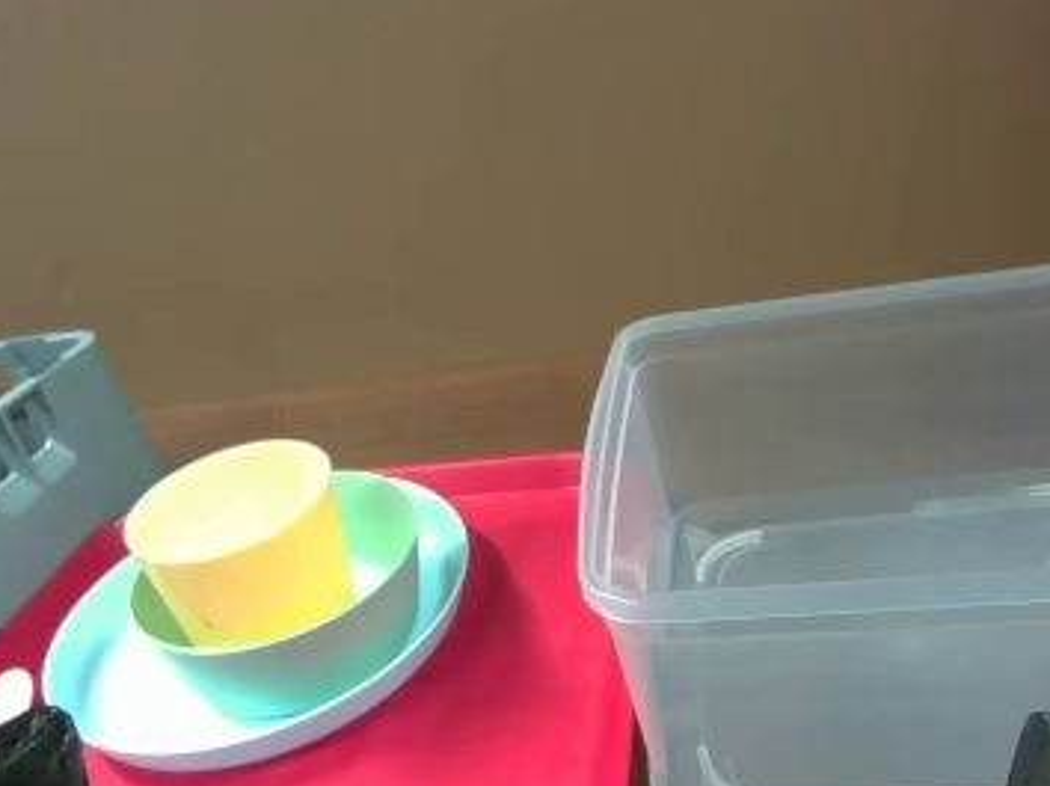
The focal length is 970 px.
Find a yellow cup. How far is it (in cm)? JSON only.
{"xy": [235, 526], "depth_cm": 34.0}
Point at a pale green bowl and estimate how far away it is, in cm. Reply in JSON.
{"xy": [268, 677], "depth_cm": 34.8}
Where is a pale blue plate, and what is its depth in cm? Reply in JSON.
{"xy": [117, 686], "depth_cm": 39.9}
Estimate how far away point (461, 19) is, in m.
0.556
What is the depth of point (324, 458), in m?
0.362
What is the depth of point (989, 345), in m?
0.378
